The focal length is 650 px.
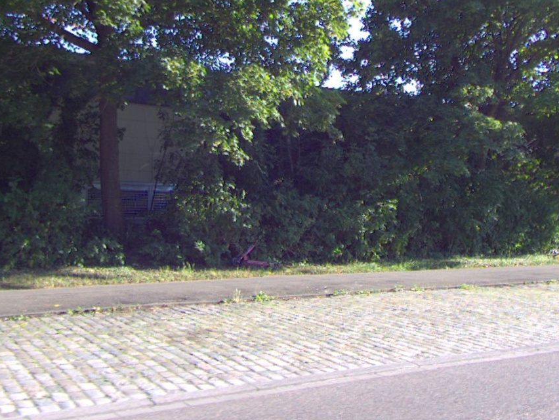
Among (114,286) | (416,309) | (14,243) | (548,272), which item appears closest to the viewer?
(416,309)

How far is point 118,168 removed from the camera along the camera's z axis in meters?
19.5

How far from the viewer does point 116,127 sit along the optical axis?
17174 mm

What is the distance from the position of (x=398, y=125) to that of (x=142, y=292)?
11.0 meters

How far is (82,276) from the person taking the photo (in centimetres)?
1224

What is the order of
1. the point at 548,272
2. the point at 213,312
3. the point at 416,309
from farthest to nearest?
the point at 548,272 → the point at 416,309 → the point at 213,312

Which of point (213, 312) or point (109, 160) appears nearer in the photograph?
point (213, 312)

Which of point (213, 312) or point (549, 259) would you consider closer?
point (213, 312)

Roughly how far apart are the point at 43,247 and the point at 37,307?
4.77m

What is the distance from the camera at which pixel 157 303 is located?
32.5 feet

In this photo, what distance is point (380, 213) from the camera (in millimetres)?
18099

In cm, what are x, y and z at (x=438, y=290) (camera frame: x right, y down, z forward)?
(293, 144, 1238)

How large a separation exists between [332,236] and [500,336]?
966cm

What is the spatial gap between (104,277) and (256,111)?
429cm

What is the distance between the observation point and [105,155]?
15.8 m

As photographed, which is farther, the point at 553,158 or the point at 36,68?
the point at 553,158

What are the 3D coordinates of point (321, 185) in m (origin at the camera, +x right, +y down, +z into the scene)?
(1.16, -0.66, 18.28)

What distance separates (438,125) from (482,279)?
5202 millimetres

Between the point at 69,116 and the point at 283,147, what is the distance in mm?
7330

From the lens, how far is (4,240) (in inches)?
526

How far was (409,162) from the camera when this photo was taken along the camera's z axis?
18.7 meters

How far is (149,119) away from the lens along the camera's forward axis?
20130 mm

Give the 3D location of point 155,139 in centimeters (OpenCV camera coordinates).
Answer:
(-396, -217, 2030)
